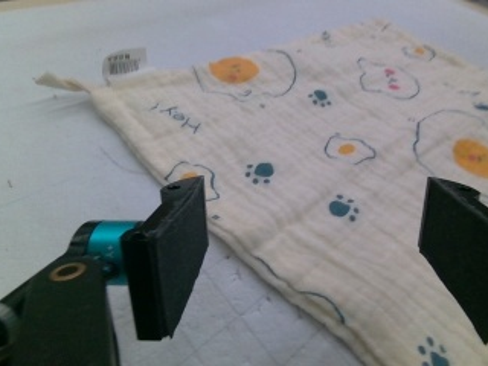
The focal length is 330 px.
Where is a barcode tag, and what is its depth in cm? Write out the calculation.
Location: (125, 61)
Opposite edges: (103, 71), (145, 54)
Apparent size = √((145 - 103)² + (71 - 54)²) = 45 px
Physical size ≈ 3.2 cm
Distance from the camera = focal length × physical size / apparent size = 330 × 3.2 / 45 = 23.5 cm
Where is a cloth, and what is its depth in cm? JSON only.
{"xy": [314, 124], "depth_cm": 21.8}
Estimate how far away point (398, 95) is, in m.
0.258
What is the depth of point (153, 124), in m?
0.197
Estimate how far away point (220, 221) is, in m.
0.157
